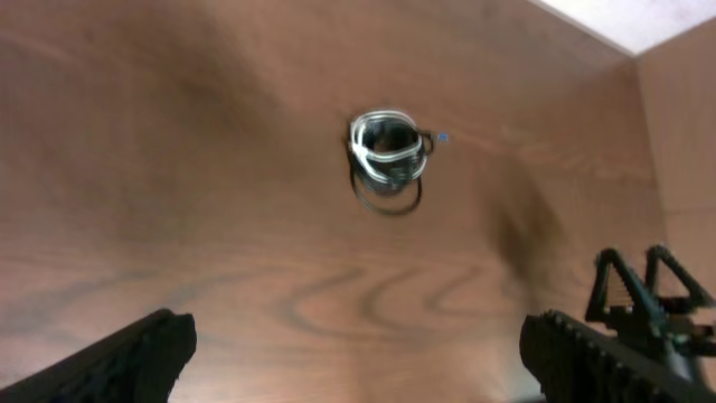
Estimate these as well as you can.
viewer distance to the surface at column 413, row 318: 44.4 cm.
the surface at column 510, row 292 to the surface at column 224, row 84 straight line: 47.4 cm.
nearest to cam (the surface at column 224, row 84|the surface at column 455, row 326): The surface at column 224, row 84.
